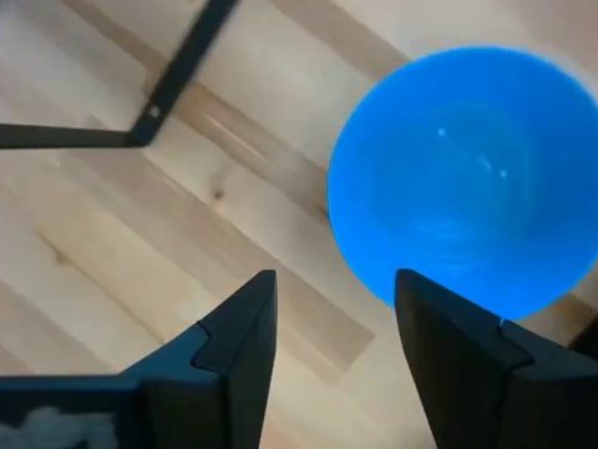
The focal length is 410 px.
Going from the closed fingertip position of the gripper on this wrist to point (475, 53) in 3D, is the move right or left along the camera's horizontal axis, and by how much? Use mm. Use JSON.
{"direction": "right", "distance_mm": 58}

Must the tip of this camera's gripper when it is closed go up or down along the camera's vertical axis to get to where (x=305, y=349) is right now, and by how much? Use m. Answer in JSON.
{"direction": "down", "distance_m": 0.057}

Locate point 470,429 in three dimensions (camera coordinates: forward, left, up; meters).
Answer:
(0.071, -0.031, -0.036)

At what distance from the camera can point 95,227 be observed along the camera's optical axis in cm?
25.8

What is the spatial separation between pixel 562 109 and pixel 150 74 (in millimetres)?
211

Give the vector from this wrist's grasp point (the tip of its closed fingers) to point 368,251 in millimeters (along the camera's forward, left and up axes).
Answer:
(91, -21, 5)

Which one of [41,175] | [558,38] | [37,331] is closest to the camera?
[558,38]

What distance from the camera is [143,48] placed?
233mm

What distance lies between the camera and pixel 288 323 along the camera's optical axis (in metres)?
0.244

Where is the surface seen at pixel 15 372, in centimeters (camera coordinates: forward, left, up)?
(29.1, 20.1, -10.5)

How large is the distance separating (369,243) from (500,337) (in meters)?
0.135

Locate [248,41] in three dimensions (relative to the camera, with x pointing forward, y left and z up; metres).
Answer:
(0.221, 0.027, 0.099)

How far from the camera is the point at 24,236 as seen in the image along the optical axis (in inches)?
10.63

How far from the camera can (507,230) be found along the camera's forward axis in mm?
207

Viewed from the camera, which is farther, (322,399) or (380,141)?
(322,399)

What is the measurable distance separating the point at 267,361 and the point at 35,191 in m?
0.241

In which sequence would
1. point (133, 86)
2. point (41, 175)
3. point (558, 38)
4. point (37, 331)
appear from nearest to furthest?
point (558, 38)
point (133, 86)
point (41, 175)
point (37, 331)

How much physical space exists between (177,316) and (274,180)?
10.7 centimetres

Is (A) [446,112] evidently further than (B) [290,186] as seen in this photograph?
No

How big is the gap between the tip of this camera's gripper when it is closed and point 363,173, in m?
0.107

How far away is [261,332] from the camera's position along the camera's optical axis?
0.080 meters

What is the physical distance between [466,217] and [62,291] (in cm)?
25.6

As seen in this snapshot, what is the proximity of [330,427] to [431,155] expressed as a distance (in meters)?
0.172

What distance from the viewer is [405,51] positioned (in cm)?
20.6

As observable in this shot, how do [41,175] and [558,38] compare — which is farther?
[41,175]

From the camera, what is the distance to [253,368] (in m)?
0.076

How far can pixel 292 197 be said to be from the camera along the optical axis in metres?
0.231
